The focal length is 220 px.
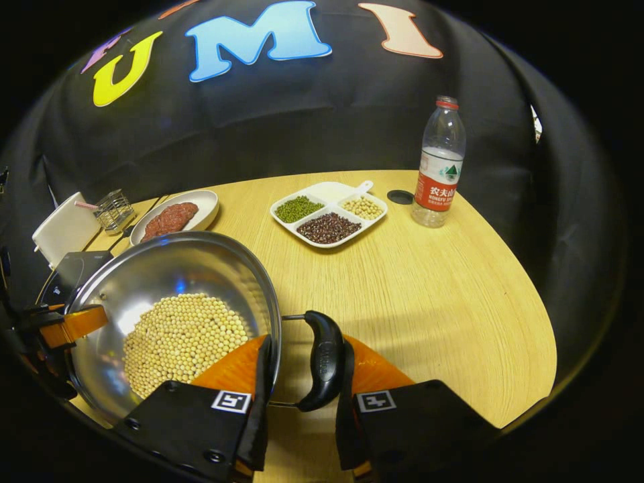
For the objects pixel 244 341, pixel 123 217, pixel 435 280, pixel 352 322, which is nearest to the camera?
pixel 244 341

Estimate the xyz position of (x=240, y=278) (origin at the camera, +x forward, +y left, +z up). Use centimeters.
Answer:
(19.6, 7.9, -4.1)

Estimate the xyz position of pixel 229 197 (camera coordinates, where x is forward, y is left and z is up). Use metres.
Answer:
(0.465, 0.215, 0.119)

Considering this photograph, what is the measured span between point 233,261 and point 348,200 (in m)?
0.241

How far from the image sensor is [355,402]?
0.061 m

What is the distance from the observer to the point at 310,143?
1.605 ft

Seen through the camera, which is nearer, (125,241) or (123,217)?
(125,241)

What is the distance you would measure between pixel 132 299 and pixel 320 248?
0.278 metres

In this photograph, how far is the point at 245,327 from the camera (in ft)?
0.611

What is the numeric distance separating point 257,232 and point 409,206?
27.3cm

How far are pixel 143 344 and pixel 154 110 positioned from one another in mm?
654

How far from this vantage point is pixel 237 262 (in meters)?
0.192

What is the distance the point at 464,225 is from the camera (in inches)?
12.23

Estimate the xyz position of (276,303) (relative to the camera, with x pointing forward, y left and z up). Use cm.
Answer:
(13.6, 3.0, -4.7)

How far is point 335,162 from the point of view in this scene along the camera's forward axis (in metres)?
0.523

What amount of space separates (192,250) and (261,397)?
201mm

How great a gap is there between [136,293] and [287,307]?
20.5cm

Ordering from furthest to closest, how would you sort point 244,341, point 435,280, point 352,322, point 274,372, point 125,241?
point 125,241
point 435,280
point 352,322
point 244,341
point 274,372

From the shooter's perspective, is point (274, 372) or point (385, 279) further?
point (385, 279)

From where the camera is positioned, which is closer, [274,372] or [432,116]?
[274,372]

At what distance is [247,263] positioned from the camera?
177 mm

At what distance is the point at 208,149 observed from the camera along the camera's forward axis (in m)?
0.477

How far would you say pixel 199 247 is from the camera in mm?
207
